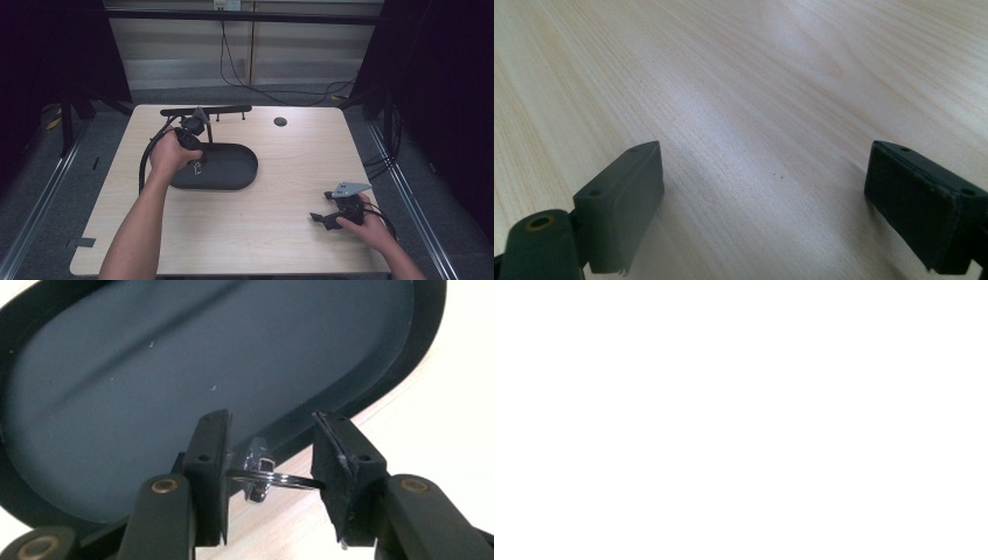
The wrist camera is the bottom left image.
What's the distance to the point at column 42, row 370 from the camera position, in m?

Maybe 0.188 meters.

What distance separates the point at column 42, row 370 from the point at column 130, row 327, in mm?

Around 60 millimeters.

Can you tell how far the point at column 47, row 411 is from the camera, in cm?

The camera is 19.1 centimeters from the point at column 47, row 411.

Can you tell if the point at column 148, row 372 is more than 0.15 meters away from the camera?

Yes.

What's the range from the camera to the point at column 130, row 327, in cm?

Roughly 19.2 centimeters.

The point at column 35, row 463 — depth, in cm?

The camera is 19.3 centimeters from the point at column 35, row 463.

